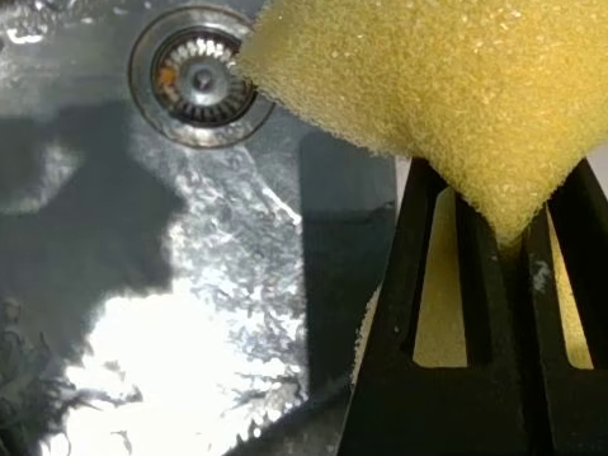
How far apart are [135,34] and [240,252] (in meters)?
0.180

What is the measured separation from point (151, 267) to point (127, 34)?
0.174 metres

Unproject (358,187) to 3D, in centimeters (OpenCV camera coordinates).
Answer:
(4.5, -3.3, 66.2)

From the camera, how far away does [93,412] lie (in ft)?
1.908

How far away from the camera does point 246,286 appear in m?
0.622

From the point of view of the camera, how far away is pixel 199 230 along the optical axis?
617mm

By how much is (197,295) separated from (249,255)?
47 mm

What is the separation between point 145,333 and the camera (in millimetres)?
598

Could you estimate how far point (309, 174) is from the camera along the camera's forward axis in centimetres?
64.9

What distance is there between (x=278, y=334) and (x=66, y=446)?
15.5 centimetres

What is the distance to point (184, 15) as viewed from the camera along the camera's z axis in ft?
2.089

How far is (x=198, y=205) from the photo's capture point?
0.620m

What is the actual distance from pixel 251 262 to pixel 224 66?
5.96 inches

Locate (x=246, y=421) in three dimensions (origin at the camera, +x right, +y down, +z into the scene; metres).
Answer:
(-0.038, 0.135, 0.612)

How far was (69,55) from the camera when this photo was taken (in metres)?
0.617

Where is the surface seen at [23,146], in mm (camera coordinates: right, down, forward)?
(-190, -58, 596)

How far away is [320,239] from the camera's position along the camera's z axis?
25.37 inches

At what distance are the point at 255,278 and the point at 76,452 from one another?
162mm
